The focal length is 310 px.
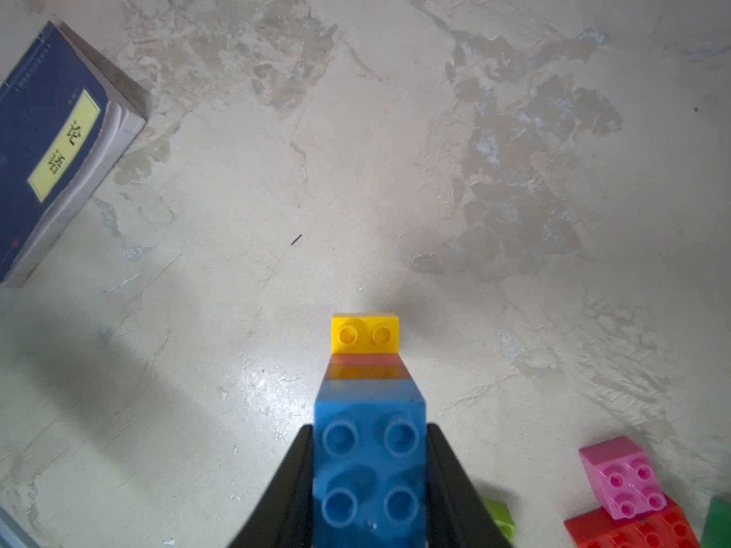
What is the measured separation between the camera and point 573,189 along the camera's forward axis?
216mm

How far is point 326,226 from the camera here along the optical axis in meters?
0.24

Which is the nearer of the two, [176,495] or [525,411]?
[525,411]

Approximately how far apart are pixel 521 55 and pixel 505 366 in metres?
0.21

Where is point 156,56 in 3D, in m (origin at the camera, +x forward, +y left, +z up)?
(0.274, 0.184, 0.179)

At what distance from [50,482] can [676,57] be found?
1.921 ft

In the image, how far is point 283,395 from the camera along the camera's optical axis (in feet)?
0.81

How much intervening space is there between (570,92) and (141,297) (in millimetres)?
371

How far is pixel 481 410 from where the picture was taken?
8.69 inches

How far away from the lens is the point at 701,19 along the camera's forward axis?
0.21 m

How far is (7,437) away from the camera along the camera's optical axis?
0.28 m

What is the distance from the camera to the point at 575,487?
0.21 meters

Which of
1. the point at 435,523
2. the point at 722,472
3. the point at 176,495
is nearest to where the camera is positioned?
the point at 435,523

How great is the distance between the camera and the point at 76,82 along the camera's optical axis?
0.27m

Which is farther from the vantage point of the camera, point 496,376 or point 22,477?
point 22,477

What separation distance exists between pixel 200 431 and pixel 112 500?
99 millimetres

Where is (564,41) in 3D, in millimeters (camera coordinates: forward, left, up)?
(221, -146, 159)
